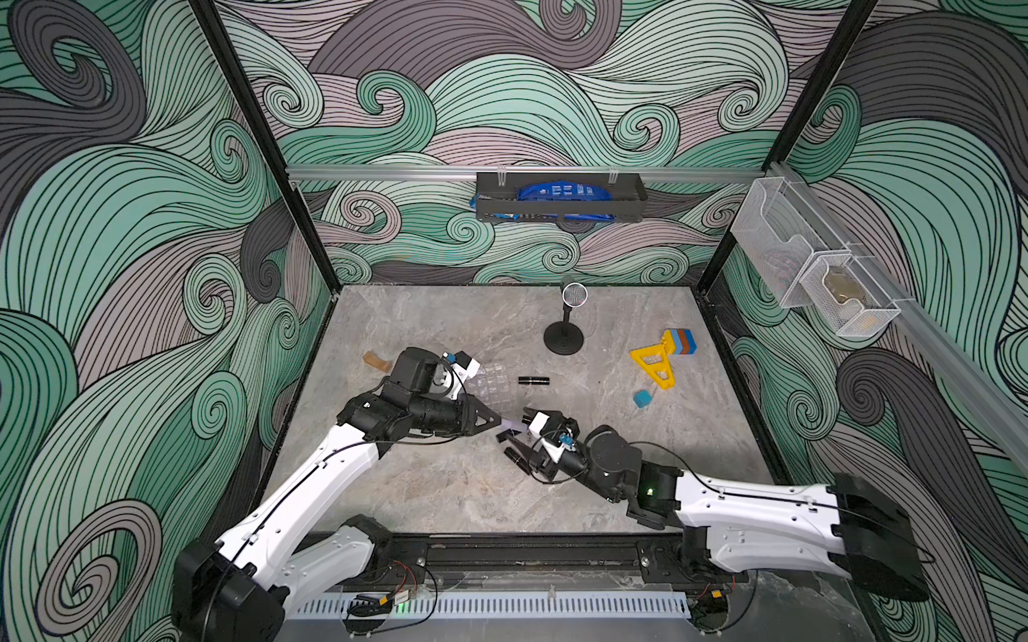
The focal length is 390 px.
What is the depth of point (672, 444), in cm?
90.6
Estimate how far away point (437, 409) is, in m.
0.63
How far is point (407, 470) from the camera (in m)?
0.86
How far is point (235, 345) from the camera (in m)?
0.82
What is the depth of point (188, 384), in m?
0.69
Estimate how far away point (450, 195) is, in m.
1.05
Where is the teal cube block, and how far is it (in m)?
(642, 399), 0.972 m
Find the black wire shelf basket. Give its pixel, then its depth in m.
(506, 197), 0.959 m
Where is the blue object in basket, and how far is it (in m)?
(546, 191), 0.945 m
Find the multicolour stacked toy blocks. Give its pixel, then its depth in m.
(683, 342), 1.070 m
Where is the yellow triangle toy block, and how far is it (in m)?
(655, 359), 1.065 m
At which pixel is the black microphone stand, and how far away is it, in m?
(564, 337), 1.092 m
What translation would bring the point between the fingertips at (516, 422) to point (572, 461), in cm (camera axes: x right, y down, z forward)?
8.5, 3.9, -8.4
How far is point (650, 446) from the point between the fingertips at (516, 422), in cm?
22.9
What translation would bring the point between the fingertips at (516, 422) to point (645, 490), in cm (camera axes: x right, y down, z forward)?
18.6, 6.6, -12.8
